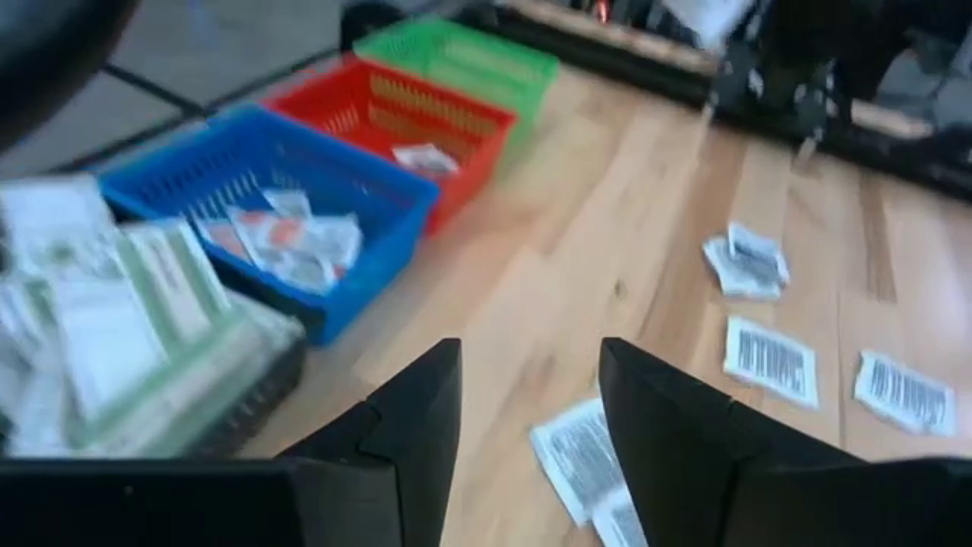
Looking at the image, does the blue bin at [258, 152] sit to the right of the end effector? (Y/N)
N

would 0.4 metres of forward travel leave the gripper short of the blue bin
(Y/N)
N

To point my fingers straight at the blue bin, up or down in my image?
up

